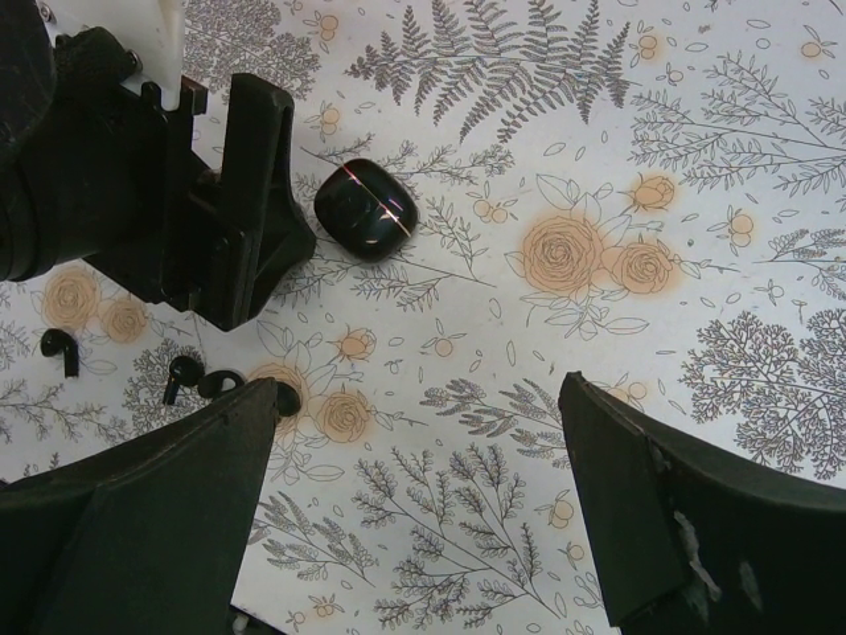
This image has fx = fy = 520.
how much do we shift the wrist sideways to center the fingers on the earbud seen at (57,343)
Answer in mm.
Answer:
Left by 213 mm.
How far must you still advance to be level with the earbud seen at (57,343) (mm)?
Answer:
About 102 mm.
